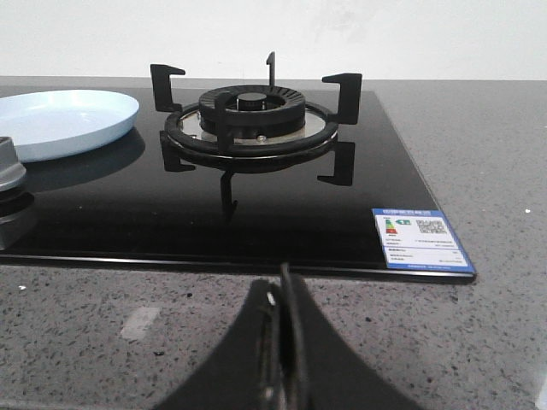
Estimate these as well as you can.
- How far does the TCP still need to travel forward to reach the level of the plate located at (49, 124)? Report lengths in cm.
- 33.9 cm
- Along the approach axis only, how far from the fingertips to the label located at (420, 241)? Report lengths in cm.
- 13.1 cm
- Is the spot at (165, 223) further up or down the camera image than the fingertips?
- Up
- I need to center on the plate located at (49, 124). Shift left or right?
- Left
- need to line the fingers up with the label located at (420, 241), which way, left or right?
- Right
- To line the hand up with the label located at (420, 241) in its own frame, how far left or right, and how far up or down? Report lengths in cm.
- 8.6 cm right and 4.4 cm down
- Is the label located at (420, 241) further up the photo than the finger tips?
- Yes
